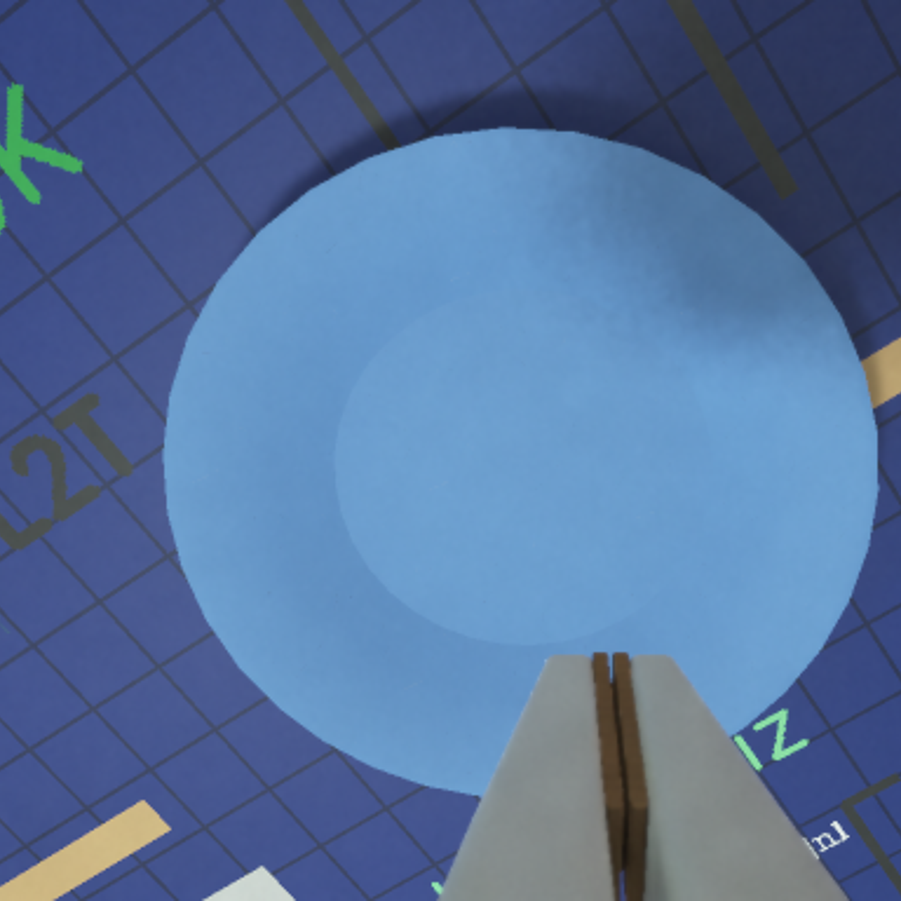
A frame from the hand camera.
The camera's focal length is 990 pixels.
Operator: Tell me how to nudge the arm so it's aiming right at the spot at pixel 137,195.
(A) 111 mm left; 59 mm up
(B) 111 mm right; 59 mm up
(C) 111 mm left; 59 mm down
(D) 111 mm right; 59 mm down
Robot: A
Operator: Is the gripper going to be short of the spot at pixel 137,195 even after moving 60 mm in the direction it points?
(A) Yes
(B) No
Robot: A
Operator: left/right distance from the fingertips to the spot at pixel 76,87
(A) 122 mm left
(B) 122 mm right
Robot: A
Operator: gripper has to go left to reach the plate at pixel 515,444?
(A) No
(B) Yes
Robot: B
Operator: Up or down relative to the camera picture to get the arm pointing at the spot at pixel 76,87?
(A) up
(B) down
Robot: A
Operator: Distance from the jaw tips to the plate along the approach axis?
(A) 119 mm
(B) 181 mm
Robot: A
